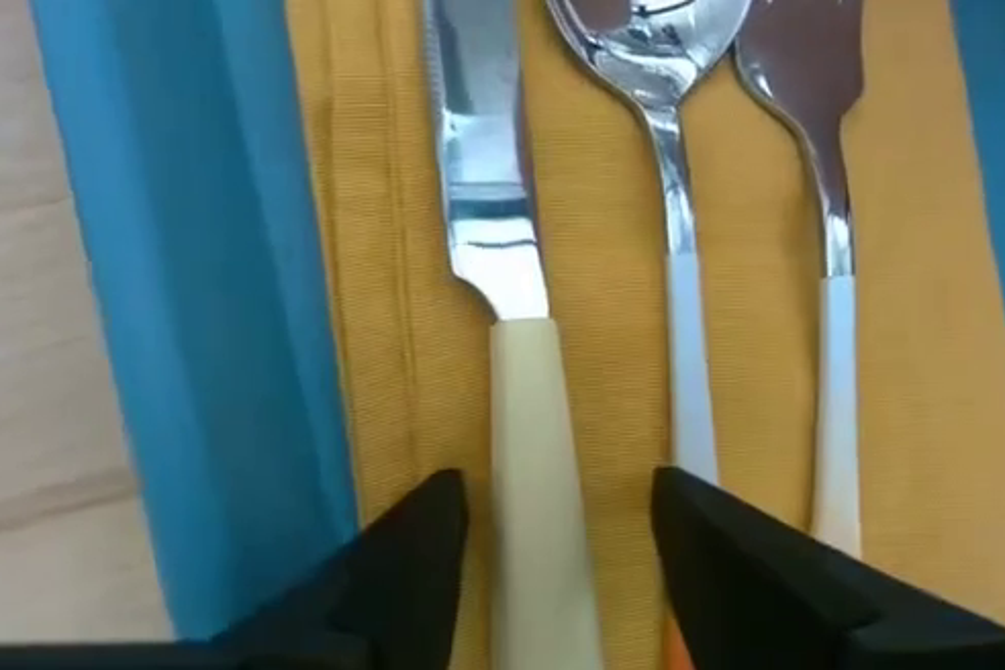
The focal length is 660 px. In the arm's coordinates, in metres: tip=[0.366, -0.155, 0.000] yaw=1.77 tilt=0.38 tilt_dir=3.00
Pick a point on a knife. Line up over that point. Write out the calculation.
Knife: at (536, 470)
Where the gripper would land: (550, 489)
Offset right in the image ~ -0.003 m
Offset up in the image ~ 0.004 m
Image right, in the arm's axes = (cos(yaw), sin(yaw)) = (cos(1.77), sin(1.77)) = (-0.198, 0.980)
Image up, in the arm's axes = (-sin(yaw), cos(yaw)) = (-0.980, -0.198)
Move = offset right * image right + offset up * image up = -0.003 * (-0.198, 0.980) + 0.004 * (-0.980, -0.198) = (-0.003, -0.004) m
New position = tip + move = (0.366, -0.155) + (-0.003, -0.004) = (0.363, -0.159) m
Length of the move = sqrt((-0.003)**2 + (-0.004)**2) = 0.005 m
Already lined up (within 0.02 m)? 0.005 < 0.02, so yes
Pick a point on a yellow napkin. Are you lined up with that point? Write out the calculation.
Yellow napkin: at (607, 411)
Where the gripper would land: (550, 489)
Offset right in the image ~ 0.011 m
Offset up in the image ~ 0.012 m
Image right, in the arm's axes = (cos(yaw), sin(yaw)) = (cos(1.77), sin(1.77)) = (-0.198, 0.980)
Image up, in the arm's axes = (-sin(yaw), cos(yaw)) = (-0.980, -0.198)
Move = offset right * image right + offset up * image up = 0.011 * (-0.198, 0.980) + 0.012 * (-0.980, -0.198) = (-0.014, 0.008) m
New position = tip + move = (0.366, -0.155) + (-0.014, 0.008) = (0.352, -0.147) m
Length of the move = sqrt((-0.014)**2 + 0.008**2) = 0.016 m
Lined up (within 0.02 m)? 0.016 < 0.02, so yes
